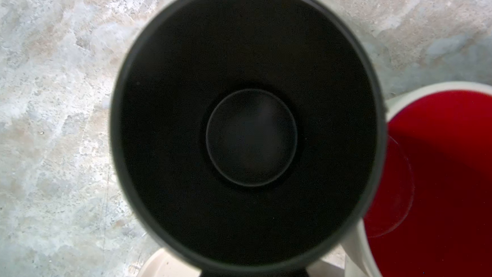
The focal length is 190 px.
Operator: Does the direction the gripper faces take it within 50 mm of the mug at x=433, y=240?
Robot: No.
